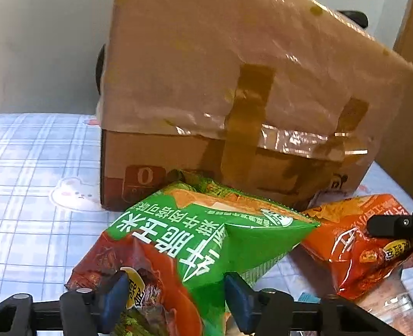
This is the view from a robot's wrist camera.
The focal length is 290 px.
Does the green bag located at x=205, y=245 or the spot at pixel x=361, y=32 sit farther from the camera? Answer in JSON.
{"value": "spot at pixel x=361, y=32"}
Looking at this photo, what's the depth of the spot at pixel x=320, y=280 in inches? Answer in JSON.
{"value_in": 9.0}
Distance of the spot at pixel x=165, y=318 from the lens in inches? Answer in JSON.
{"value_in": 4.4}
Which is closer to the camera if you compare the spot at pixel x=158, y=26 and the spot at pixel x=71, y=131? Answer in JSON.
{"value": "spot at pixel x=158, y=26"}
